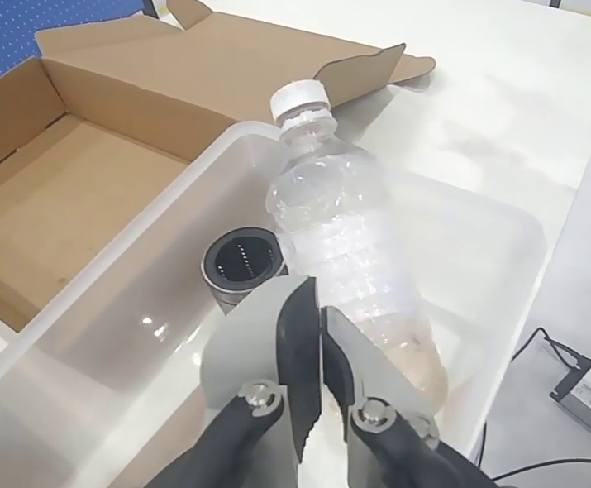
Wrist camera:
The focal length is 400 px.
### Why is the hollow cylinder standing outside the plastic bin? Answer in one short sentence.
The hollow cylinder is actually inside the plastic bin, not outside it.

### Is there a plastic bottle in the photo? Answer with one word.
Yes

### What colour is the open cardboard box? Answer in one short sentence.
The cardboard box is brown.

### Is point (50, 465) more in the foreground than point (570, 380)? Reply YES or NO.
YES.

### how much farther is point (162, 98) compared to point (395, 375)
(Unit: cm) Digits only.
27

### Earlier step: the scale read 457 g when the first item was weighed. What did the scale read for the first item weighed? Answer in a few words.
It read 457 g.

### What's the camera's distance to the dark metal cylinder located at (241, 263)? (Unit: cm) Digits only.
25

